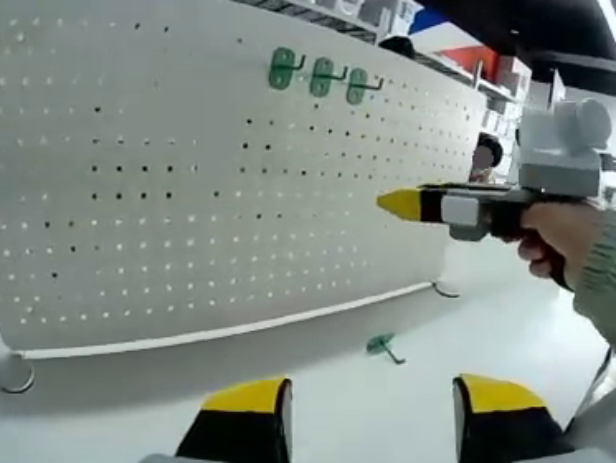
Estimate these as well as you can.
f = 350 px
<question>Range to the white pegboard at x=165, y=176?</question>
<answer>Estimated at 31.6 cm.</answer>
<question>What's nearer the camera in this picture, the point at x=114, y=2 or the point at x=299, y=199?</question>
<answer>I'd say the point at x=114, y=2.</answer>
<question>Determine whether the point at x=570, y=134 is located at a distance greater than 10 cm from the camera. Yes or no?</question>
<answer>yes</answer>
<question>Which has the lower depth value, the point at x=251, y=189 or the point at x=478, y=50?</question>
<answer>The point at x=251, y=189 is nearer.</answer>
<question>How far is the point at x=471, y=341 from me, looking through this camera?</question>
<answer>The camera is 46.0 cm from the point at x=471, y=341.</answer>
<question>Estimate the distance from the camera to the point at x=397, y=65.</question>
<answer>40.4 cm from the camera.</answer>
